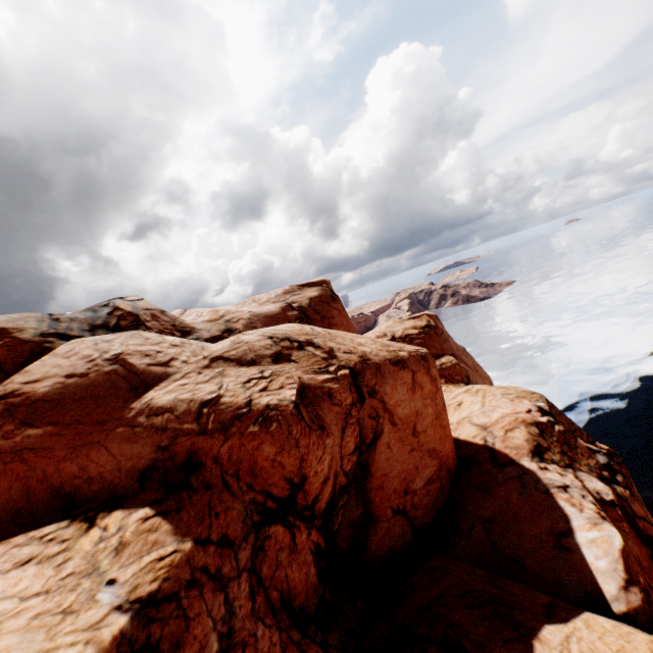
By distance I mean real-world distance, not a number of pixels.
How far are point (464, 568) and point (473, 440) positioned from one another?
31.0 feet

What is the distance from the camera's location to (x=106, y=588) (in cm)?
745

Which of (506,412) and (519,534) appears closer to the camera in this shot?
(519,534)

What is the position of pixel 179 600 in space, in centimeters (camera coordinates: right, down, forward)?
(-359, 667, 795)

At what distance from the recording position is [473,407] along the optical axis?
23.4m

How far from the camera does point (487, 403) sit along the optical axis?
895 inches

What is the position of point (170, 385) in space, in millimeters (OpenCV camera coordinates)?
(-6244, 2354, 13102)

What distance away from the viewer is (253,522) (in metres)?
10.5

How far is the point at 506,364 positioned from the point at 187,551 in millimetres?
68860

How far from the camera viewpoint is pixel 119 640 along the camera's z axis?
21.6ft

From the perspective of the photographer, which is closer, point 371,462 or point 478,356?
point 371,462

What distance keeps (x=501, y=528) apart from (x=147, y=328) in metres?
20.5

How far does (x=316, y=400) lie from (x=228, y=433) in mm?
3822

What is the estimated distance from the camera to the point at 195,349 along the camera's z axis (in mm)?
15977

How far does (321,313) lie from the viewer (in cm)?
2456

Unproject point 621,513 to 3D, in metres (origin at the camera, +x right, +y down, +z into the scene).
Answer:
(14.09, 8.93, 15.57)

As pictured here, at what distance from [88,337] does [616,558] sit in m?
24.5

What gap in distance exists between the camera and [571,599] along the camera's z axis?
12.8m

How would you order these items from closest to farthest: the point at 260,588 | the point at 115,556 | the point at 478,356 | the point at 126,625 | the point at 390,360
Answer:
the point at 126,625, the point at 115,556, the point at 260,588, the point at 390,360, the point at 478,356

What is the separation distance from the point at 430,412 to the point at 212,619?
1394cm

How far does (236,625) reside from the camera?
8.47m

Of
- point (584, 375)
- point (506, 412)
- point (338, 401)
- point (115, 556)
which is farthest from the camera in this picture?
point (584, 375)
